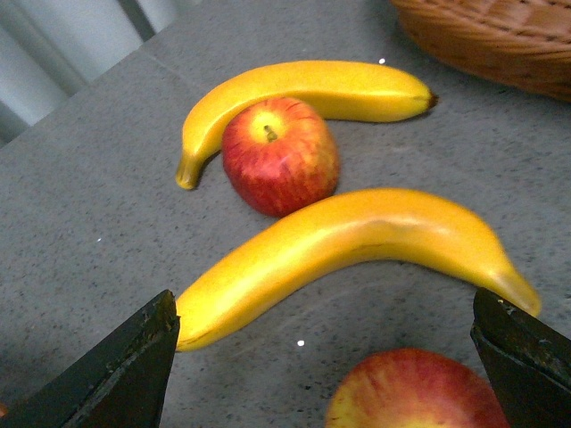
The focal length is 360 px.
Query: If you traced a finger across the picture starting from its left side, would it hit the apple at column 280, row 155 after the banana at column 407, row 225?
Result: no
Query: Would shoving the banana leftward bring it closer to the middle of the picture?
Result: yes
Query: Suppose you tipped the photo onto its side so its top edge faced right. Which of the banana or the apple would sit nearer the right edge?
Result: the apple
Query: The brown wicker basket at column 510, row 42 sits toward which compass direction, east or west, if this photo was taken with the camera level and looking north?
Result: east
